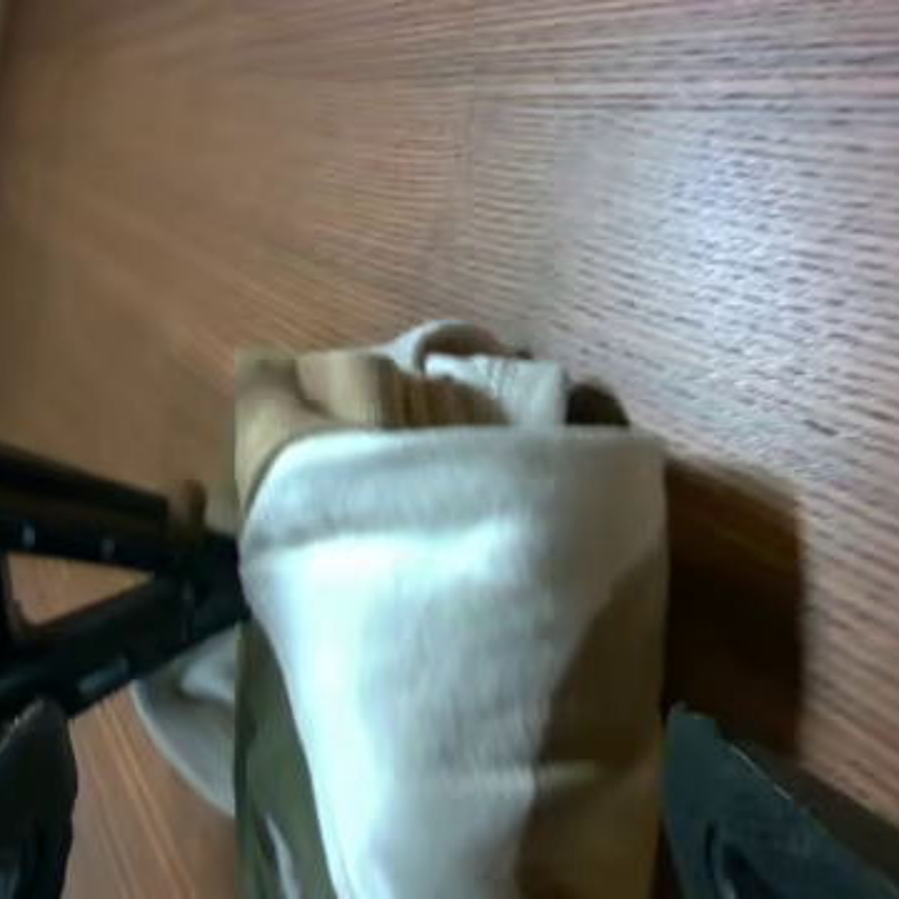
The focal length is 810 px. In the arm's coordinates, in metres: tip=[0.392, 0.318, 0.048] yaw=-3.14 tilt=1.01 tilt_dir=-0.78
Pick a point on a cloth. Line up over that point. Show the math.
Cloth: pixel (453, 565)
Going straight down, the gripper lands at: (557, 723)
Gap right in the image ≈ -0.008 m
Gap up in the image ≈ 0.022 m
Image right, in the arm's axes = (cos(yaw), sin(yaw)) = (cos(-3.14), sin(-3.14)) = (-1.000, -0.002)
Image up, in the arm's axes = (-sin(yaw), cos(yaw)) = (0.002, -1.000)
Move = gap right × image right + gap up × image up = -0.008 × (-1.000, -0.002) + 0.022 × (0.002, -1.000) = (0.008, -0.022) m
Target = tip + move = (0.392, 0.318) + (0.008, -0.022) = (0.400, 0.296) m
Length of the move = √(0.008² + (-0.022)²) = 0.023 m
Lined up before moving (within 0.02 m)? 0.023 ≥ 0.02, so no
